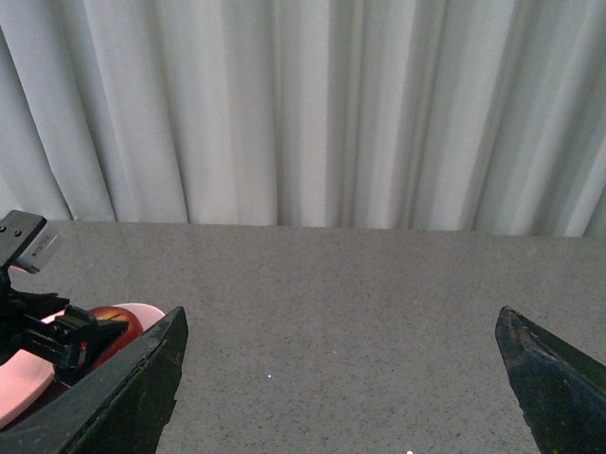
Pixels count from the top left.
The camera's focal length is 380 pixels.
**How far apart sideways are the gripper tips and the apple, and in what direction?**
The left/right gap between the gripper fingers and the apple measures 0.220 m to the left.

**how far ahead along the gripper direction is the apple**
Counting only the direction the gripper points, the apple is ahead of the jaw tips by 0.227 m.

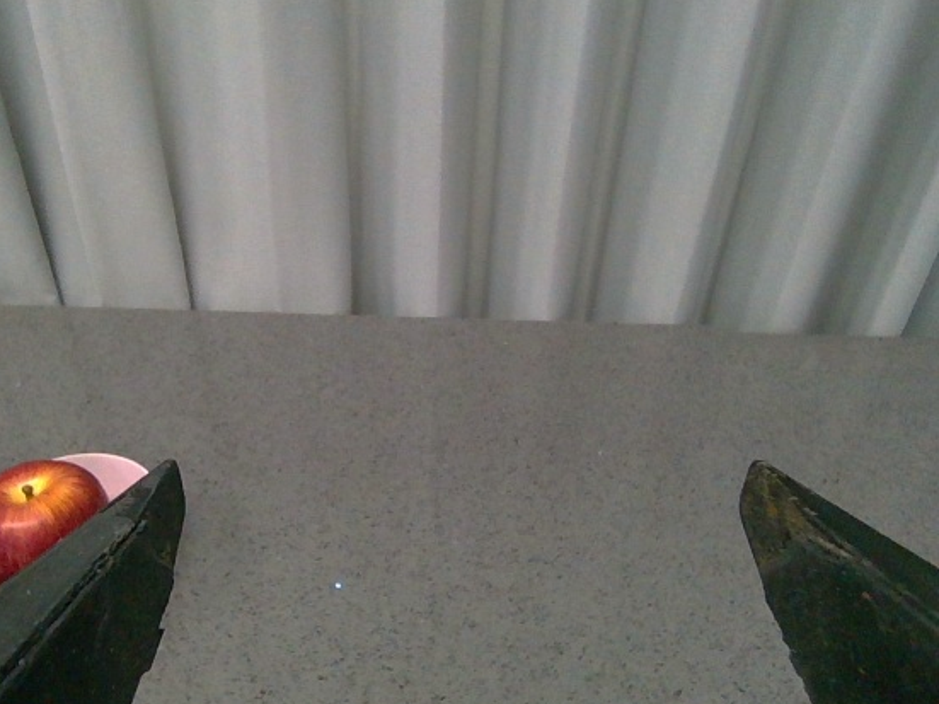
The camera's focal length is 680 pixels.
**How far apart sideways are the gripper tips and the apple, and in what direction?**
The left/right gap between the gripper fingers and the apple measures 0.211 m to the left.

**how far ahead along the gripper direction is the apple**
Counting only the direction the gripper points, the apple is ahead of the jaw tips by 0.207 m.

